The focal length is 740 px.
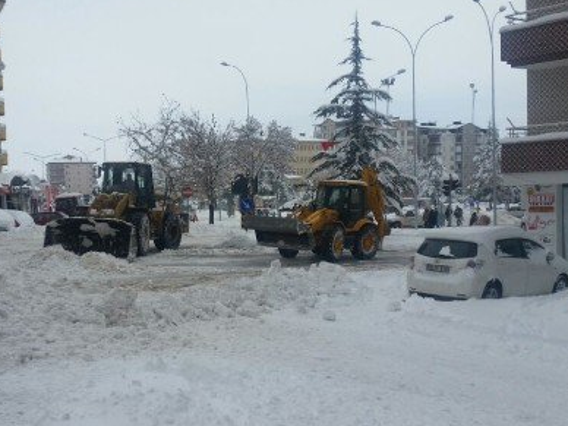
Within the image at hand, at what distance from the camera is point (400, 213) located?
4380 centimetres

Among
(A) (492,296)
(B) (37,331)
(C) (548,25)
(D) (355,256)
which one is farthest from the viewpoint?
(D) (355,256)

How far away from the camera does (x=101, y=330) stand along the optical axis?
11.0 meters

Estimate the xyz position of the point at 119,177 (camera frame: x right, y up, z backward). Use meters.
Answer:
(-5.49, 1.17, -24.23)

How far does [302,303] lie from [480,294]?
3.01m

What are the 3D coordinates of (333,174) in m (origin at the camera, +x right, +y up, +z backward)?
(2.51, 1.97, -38.81)

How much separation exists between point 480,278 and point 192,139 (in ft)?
145

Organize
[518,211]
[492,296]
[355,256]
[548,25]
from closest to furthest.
[492,296]
[548,25]
[355,256]
[518,211]

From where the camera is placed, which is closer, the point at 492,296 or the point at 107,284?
the point at 492,296

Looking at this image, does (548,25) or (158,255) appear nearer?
(548,25)

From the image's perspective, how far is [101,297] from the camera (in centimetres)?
1373

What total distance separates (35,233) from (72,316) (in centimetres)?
3023

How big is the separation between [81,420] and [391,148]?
35.1 meters

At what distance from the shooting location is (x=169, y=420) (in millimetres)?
5911

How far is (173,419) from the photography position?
5.94 meters

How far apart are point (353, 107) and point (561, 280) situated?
25.4m

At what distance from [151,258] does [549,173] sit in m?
12.3

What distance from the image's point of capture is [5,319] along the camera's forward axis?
1126 cm

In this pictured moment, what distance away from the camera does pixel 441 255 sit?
1304 cm

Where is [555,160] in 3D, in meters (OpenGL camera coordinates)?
(6.93, 1.34, -19.74)

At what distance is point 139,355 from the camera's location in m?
9.24

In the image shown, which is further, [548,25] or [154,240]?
[154,240]

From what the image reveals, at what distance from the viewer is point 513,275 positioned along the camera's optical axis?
43.5 feet
